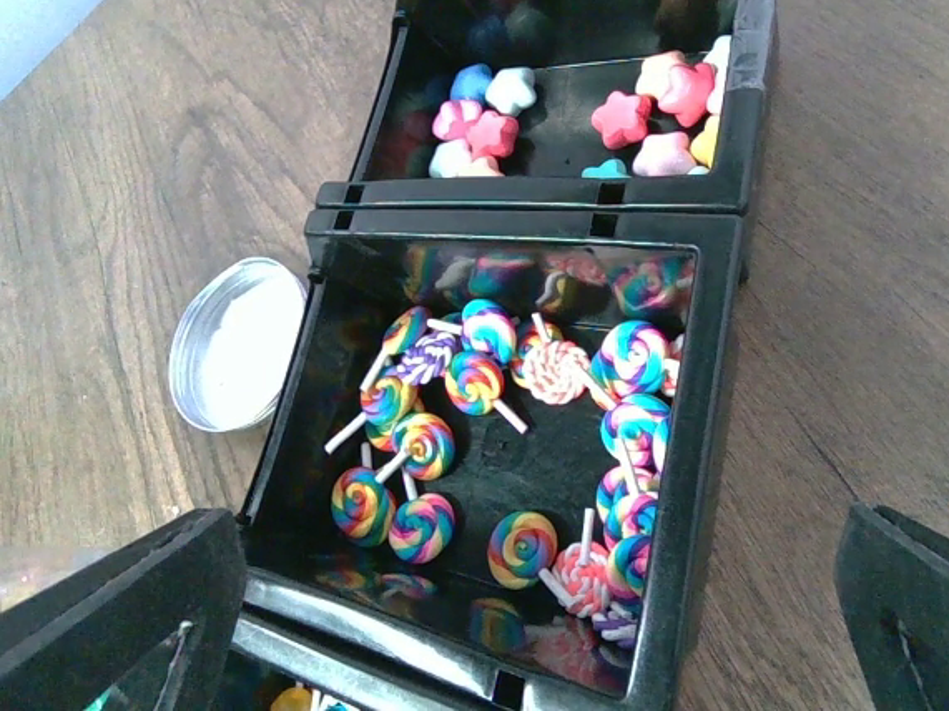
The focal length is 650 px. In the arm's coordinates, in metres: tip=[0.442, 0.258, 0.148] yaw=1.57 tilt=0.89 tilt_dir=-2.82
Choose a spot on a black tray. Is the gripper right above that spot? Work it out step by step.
Black tray: pixel (462, 635)
Going straight down, the gripper lands at: (629, 558)
Offset right in the picture: about -0.044 m
Offset up in the picture: about -0.017 m
Picture right, in the arm's axes = (cos(yaw), sin(yaw)) = (cos(1.57), sin(1.57)) = (0.001, 1.000)
Picture up, in the arm's axes = (-sin(yaw), cos(yaw)) = (-1.000, 0.001)
Move = offset right * picture right + offset up * picture up = -0.044 * (0.001, 1.000) + (-0.017) * (-1.000, 0.001) = (0.017, -0.044) m
Target = tip + move = (0.442, 0.258) + (0.017, -0.044) = (0.459, 0.214) m
Length of the move = sqrt(0.017^2 + (-0.044)^2) = 0.047 m
Lined up (within 0.02 m)? 0.047 >= 0.02, so no
